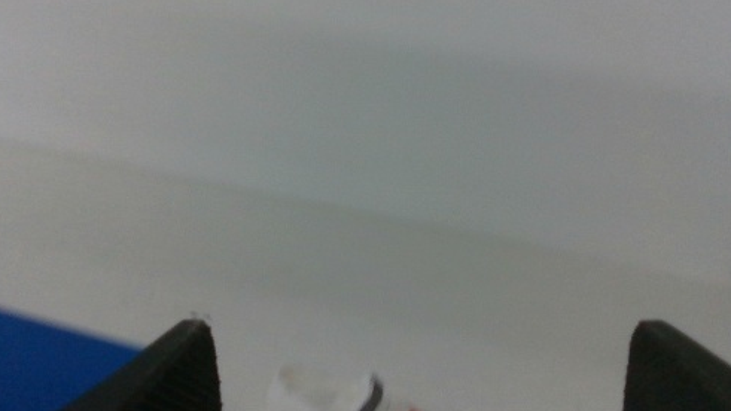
1. Depth estimate for pixel [383, 304], please. In inches, please.
20.1
2. Depth estimate for pixel [221, 310], please. In inches, please.
18.7
3. Depth estimate for pixel [136, 100], please. In inches, please.
27.0
4. Depth estimate for pixel [29, 81], please. In inches, please.
27.7
5. Depth estimate for pixel [684, 11], please. In inches, please.
21.5
6. Depth estimate for pixel [224, 54], please. In inches, please.
25.4
